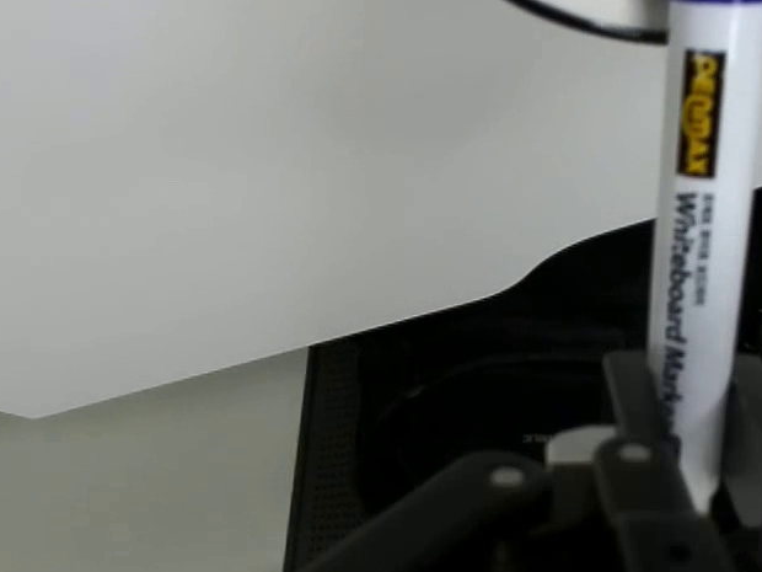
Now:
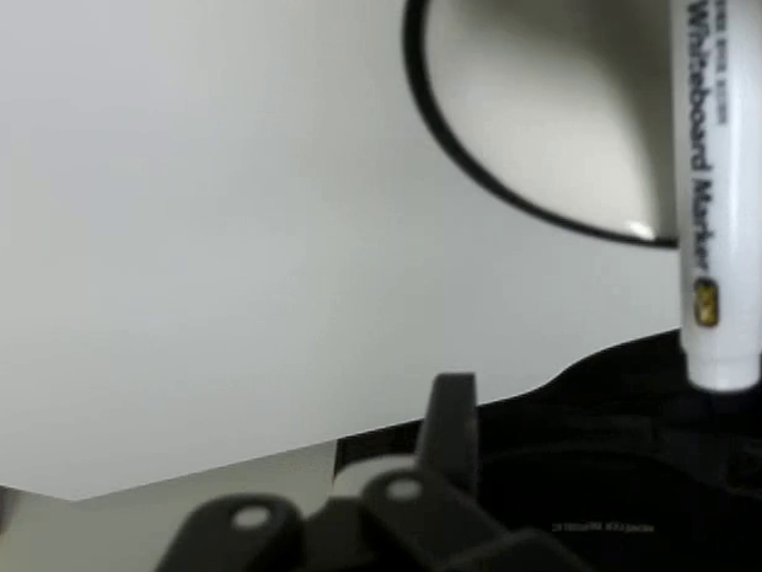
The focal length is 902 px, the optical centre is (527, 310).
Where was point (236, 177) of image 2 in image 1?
[181, 30]
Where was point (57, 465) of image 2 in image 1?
[13, 377]
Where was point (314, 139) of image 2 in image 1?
out of view
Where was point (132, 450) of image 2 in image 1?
[90, 359]
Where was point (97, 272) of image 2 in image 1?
[38, 147]
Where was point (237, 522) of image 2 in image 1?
on the gripper
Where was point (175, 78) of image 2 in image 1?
out of view
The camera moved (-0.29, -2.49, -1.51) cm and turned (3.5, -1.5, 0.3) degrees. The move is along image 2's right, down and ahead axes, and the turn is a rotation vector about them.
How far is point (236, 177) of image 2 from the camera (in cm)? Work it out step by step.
Same point in image 1: (181, 30)
Lens distortion: small
Without the rotation = (181, 30) rotated by (-3.5, 1.5, -0.3) degrees = (212, 93)
Parallax in y = 93 − 177 = -84 px
Pixels from centre = 93 − 310 = -217 px
Depth = (focal length × move down − pixels from centre × move ahead) ÷ parallax = (902 × (-2.49) − (-217) × (-1.51)) ÷ (-84) = (-2245.98 − 327.67) ÷ (-84) = -2573.65 ÷ (-84) = 30.6 cm
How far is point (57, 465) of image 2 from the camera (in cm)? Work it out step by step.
Same point in image 1: (13, 377)
Lens distortion: small
Without the rotation = (13, 377) rotated by (-3.5, 1.5, -0.3) degrees = (41, 434)
Parallax in y = 434 − 465 = -31 px
Pixels from centre = 434 − 310 = 124 px
Depth = (focal length × move down − pixels from centre × move ahead) ÷ parallax = (902 × (-2.49) − 124 × (-1.51)) ÷ (-31) = (-2245.98 − (-187.24)) ÷ (-31) = -2058.74 ÷ (-31) = 66.4 cm
